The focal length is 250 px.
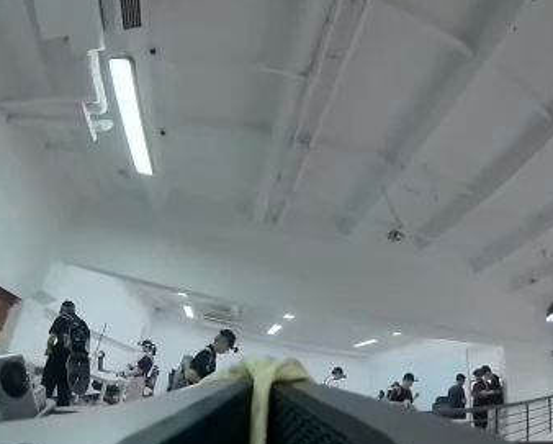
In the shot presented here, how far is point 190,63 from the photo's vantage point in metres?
2.025

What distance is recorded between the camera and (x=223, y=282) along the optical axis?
3094 millimetres

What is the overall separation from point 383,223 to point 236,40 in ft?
9.388

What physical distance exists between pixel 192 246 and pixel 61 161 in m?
2.160

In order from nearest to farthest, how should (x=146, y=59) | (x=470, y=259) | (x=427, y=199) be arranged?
(x=146, y=59) < (x=427, y=199) < (x=470, y=259)

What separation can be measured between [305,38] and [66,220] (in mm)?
3691

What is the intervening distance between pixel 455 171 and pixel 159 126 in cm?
359.1

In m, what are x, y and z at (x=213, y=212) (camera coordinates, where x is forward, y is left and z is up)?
(3.608, 0.932, 0.157)

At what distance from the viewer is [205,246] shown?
10.799 ft

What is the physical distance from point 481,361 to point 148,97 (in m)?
7.198

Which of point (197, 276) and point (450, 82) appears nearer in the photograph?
point (450, 82)

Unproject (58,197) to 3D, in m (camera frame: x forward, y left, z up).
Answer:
(2.679, 2.936, 0.426)

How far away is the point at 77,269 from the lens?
3.227 meters

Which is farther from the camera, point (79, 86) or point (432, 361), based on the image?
point (432, 361)

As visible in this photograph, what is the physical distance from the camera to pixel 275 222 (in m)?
3.640

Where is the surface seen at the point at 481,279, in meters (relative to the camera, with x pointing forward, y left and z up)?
(4.170, -4.231, -1.039)

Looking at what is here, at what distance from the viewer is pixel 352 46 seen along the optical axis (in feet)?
5.635

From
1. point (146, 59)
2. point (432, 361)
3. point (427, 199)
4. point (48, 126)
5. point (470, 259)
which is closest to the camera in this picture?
point (146, 59)

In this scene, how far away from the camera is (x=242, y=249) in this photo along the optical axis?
11.145ft

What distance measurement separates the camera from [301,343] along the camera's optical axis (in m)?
5.340

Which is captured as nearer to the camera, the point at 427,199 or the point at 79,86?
the point at 79,86

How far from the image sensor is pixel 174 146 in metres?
2.784

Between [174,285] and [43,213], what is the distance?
199.4cm
